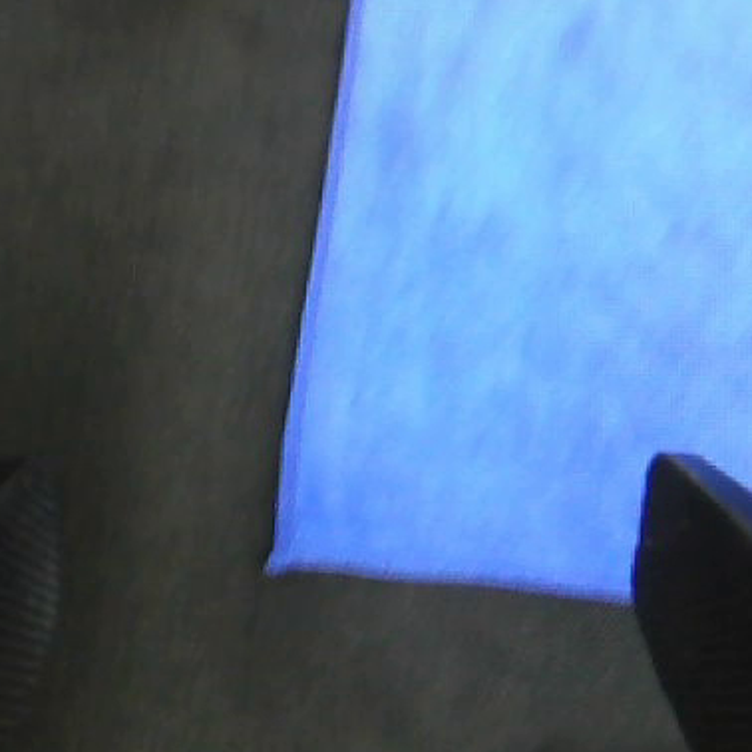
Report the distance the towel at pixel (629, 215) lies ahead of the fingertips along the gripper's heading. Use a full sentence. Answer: Projected onto the approach axis, the distance from the fingertips to the towel at pixel (629, 215) comes to 26.9 cm.
